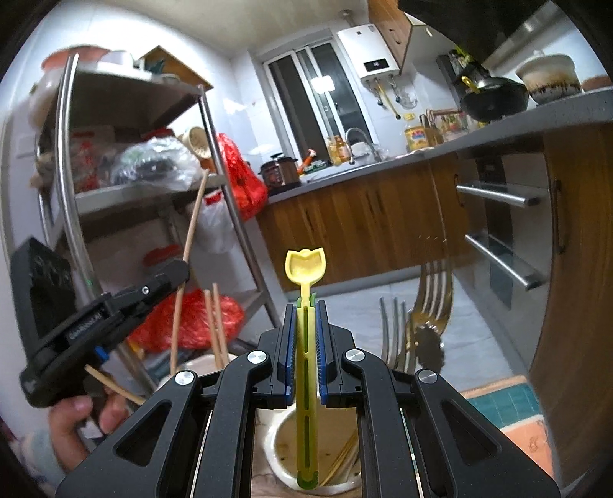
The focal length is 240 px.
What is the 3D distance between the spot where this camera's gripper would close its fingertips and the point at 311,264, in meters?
0.037

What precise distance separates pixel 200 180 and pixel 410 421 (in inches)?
26.70

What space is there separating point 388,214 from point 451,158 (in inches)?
23.58

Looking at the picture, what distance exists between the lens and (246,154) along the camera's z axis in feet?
5.652

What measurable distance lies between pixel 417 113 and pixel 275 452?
83.30 inches

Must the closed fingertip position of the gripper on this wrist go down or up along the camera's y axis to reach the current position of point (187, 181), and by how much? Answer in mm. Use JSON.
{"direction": "up", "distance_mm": 225}

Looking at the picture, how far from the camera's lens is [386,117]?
1646 millimetres

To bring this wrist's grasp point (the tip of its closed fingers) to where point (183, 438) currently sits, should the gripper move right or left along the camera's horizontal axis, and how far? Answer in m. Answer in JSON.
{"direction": "left", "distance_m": 0.036}

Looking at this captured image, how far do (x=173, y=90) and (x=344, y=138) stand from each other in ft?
5.360

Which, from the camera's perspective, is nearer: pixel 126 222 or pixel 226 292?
pixel 126 222

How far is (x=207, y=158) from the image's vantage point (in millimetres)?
1146

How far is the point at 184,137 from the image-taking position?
1.003m

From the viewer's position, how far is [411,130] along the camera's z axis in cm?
142.3

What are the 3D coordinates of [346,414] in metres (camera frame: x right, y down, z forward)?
(0.026, 0.107, 0.128)

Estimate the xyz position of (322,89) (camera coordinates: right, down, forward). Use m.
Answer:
(0.141, -1.517, 1.810)

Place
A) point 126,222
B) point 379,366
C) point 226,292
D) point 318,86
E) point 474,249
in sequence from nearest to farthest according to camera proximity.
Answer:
point 379,366, point 126,222, point 474,249, point 226,292, point 318,86

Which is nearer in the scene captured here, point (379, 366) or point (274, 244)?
point (379, 366)

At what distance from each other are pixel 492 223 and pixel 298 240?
120.3 cm

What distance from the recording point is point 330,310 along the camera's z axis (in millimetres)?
1498

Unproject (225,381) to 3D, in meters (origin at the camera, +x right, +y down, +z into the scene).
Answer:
(-0.026, 0.041, 0.064)

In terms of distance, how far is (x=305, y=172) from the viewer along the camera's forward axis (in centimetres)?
204.3

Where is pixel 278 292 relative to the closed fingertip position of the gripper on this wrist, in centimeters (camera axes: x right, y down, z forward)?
(-21.3, 24.8, 158.0)

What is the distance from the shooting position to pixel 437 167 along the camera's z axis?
1.094m

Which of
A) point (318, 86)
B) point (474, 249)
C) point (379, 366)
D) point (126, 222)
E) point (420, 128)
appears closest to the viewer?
point (379, 366)

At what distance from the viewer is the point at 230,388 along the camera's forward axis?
0.061 meters

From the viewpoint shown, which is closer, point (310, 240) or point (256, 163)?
point (310, 240)

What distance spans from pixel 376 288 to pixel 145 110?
5.314 ft
